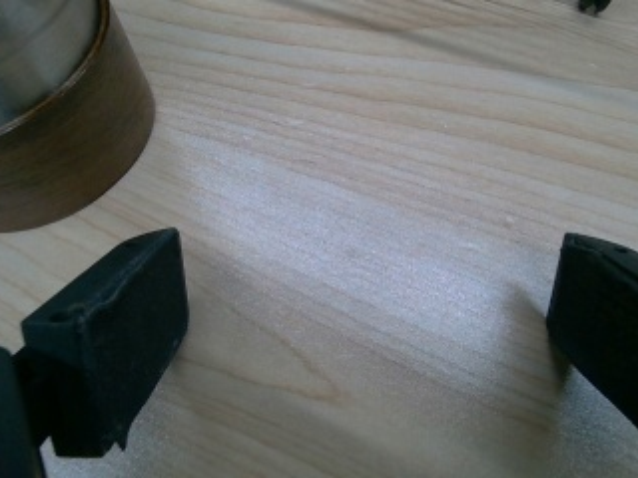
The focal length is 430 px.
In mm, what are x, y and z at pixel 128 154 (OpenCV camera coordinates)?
(-51, -23, 118)

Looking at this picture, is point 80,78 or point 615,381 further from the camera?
point 80,78

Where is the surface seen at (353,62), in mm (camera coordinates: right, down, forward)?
(11, -56, 137)

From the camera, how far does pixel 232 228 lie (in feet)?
0.367

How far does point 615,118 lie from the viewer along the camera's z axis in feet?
0.411

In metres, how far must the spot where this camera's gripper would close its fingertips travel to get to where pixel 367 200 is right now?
0.017

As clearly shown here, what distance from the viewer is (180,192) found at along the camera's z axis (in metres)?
0.117

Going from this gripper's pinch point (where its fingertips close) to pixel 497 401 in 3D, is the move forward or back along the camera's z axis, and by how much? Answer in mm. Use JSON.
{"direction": "back", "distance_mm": 20}

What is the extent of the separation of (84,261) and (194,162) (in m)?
0.038

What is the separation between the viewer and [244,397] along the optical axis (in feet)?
0.307

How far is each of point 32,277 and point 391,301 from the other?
0.087 m

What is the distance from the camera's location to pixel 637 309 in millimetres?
66

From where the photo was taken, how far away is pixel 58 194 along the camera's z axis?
107 millimetres

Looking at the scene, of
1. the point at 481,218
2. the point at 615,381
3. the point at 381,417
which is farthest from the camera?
the point at 481,218

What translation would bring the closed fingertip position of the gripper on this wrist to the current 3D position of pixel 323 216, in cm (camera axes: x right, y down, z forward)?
(-1.0, -1.2, 0.1)

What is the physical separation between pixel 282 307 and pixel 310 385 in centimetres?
1.9

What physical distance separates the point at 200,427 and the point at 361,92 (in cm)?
10.1

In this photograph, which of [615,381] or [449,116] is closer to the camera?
[615,381]

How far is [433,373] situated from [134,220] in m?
0.083

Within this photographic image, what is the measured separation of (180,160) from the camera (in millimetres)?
122

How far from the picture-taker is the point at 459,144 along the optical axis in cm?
12.2

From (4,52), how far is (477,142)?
4.37 inches

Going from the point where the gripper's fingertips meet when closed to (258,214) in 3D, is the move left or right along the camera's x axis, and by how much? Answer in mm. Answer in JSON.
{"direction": "left", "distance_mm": 28}

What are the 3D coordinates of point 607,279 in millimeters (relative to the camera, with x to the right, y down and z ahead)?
(49, 7, 72)

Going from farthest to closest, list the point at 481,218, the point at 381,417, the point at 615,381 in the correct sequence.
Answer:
the point at 481,218
the point at 381,417
the point at 615,381

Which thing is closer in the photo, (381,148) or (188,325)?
(188,325)

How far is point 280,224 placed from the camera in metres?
0.112
